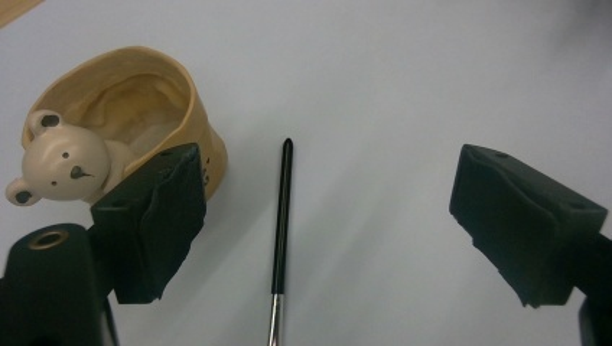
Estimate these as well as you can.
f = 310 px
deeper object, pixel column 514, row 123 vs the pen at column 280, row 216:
Pixel column 514, row 123
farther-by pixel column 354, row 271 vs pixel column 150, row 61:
3.0 cm
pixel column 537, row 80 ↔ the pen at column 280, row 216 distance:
23.0 cm
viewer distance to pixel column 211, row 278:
18.6 cm
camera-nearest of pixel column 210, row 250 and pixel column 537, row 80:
Pixel column 210, row 250
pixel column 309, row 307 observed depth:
18.0 cm
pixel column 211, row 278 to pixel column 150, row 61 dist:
12.5 cm
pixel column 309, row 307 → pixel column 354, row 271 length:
3.4 cm
